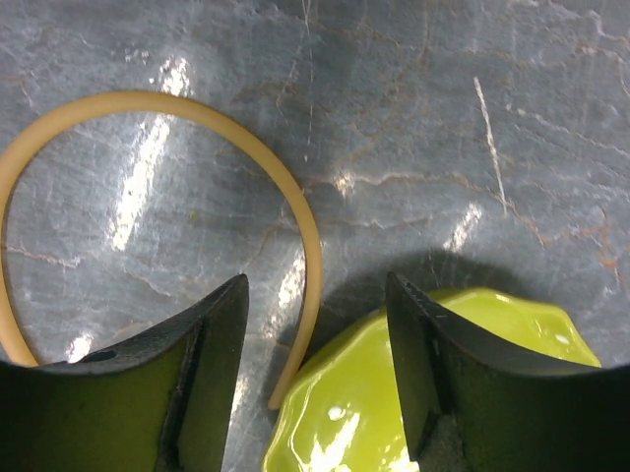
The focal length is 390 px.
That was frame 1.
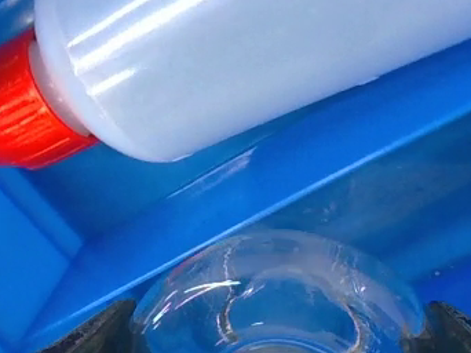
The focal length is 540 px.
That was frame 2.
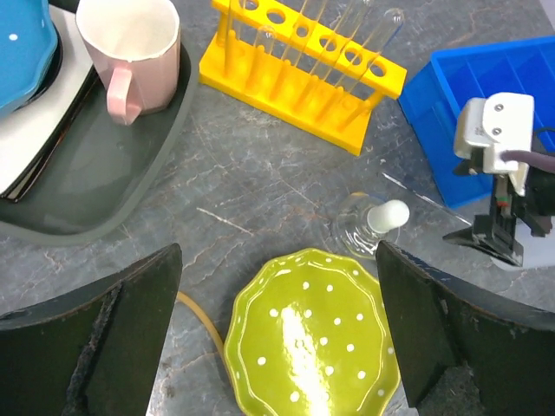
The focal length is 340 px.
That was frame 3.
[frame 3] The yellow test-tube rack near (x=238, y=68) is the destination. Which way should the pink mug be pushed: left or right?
right
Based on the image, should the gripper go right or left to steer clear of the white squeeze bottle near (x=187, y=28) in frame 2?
right
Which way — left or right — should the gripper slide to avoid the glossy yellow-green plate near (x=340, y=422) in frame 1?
left
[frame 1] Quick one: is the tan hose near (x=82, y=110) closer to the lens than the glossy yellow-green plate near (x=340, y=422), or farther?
closer
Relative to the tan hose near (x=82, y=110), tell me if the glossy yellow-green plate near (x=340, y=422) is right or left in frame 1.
right
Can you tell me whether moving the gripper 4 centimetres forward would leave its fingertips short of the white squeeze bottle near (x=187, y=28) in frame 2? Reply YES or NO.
NO
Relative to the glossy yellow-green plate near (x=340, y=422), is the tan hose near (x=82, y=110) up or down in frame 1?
up
